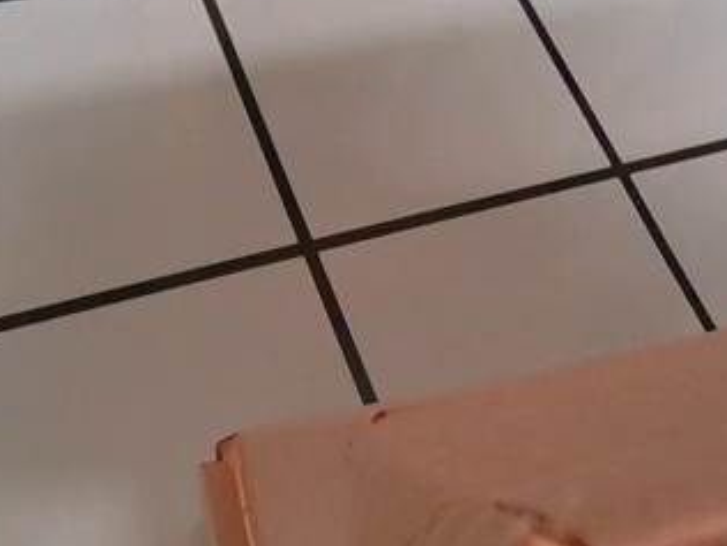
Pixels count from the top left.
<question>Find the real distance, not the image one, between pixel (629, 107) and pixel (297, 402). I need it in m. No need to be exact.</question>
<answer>0.14 meters.</answer>
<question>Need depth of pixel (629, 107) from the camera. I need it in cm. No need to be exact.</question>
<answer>29 centimeters.</answer>
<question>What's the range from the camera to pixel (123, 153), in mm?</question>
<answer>242 millimeters.</answer>
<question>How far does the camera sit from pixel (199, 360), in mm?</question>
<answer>219 millimeters.</answer>
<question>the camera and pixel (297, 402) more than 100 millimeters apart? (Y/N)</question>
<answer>Y.</answer>
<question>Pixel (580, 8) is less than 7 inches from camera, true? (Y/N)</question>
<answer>N.</answer>
